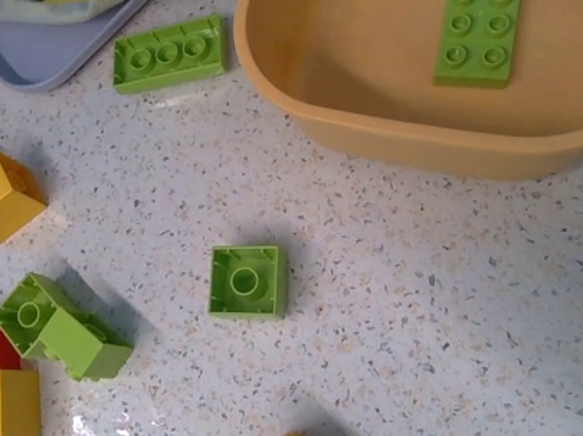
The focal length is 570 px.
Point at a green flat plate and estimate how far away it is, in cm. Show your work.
Position in the image: (480, 16)
Edges: (446, 14), (516, 24)
Size in the image = √((516 − 446)² + (24 − 14)²) = 71 px
True size ≈ 3.1 cm
Depth = focal length × true size / size in the image = 570 × 3.1 / 71 = 24.9 cm
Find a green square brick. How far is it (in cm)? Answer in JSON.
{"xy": [246, 281], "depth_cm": 25.8}
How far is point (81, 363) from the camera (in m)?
0.26
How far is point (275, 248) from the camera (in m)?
0.25
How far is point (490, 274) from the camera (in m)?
0.24
